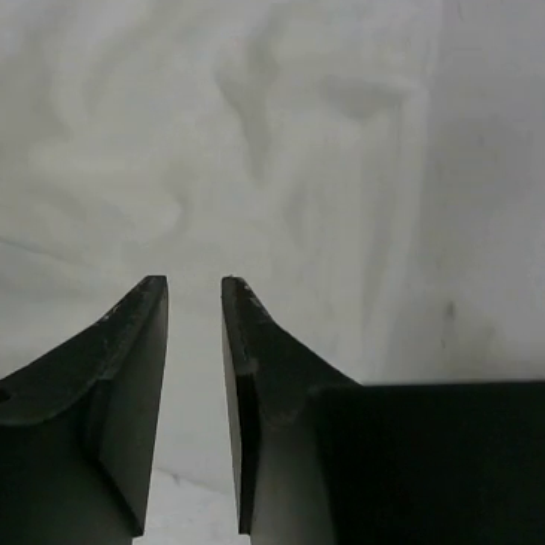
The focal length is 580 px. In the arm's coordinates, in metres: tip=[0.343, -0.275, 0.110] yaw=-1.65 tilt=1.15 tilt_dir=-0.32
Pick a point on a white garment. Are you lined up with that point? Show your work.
White garment: pixel (27, 102)
Where the gripper would land if lowered vertically: (87, 312)
Offset right in the picture ≈ -0.029 m
Offset up in the picture ≈ 0.083 m
Picture right, in the arm's axes = (cos(yaw), sin(yaw)) = (cos(-1.65), sin(-1.65)) = (-0.079, -0.997)
Picture up, in the arm's axes = (-sin(yaw), cos(yaw)) = (0.997, -0.079)
Move = offset right × picture right + offset up × picture up = -0.029 × (-0.079, -0.997) + 0.083 × (0.997, -0.079) = (0.085, 0.022) m
New position = tip + move = (0.343, -0.275) + (0.085, 0.022) = (0.428, -0.253) m
Distance to move = √(0.085² + 0.022²) = 0.088 m
Lined up (within 0.02 m)? 0.088 ≥ 0.02, so no
